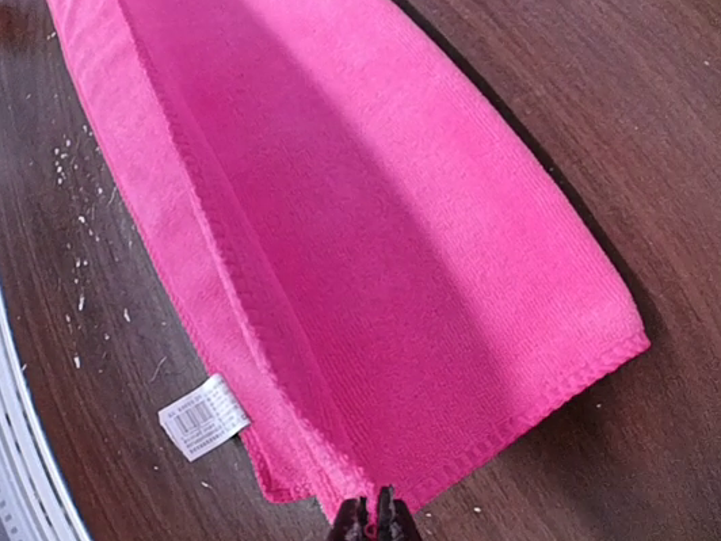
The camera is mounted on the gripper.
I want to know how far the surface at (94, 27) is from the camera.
23.8 cm
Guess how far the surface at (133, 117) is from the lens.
21.1 cm
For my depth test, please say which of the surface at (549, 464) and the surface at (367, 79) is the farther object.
The surface at (367, 79)
